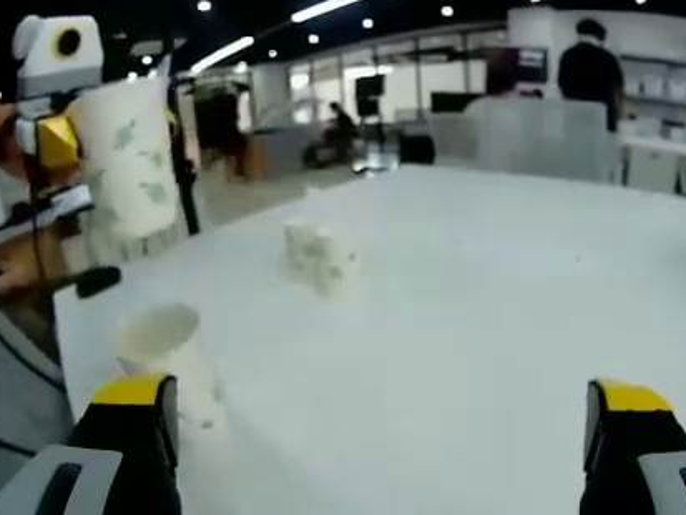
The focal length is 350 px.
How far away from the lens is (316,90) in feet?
18.576

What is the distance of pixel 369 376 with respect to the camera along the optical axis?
30.3 cm

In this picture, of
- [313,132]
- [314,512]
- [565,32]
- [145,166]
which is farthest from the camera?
[313,132]

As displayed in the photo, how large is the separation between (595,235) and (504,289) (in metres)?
0.283

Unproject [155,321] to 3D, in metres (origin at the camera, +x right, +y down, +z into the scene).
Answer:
(-0.147, 0.052, 0.244)

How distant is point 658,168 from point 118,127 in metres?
2.933

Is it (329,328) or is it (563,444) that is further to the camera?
(329,328)

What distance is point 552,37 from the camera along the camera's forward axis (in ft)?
11.623

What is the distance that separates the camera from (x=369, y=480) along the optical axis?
0.666 ft

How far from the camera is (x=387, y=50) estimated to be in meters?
5.184

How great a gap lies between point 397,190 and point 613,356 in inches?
29.43

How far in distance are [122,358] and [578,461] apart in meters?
0.312

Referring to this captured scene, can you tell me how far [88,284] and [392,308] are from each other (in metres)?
0.520

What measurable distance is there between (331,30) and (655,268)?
6272 mm

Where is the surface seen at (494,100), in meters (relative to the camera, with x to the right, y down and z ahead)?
(0.512, -0.535, 1.038)

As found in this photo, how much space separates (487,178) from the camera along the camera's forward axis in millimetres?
994

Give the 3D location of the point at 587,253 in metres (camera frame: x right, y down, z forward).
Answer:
(0.379, 0.001, 0.456)

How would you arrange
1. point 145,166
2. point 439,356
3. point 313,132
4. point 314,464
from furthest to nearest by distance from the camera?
point 313,132, point 439,356, point 314,464, point 145,166

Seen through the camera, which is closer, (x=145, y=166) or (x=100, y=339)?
(x=145, y=166)

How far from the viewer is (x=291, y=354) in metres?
0.343

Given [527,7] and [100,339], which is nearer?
[100,339]

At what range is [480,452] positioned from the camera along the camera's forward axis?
0.208 metres

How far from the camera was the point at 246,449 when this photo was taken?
235 millimetres
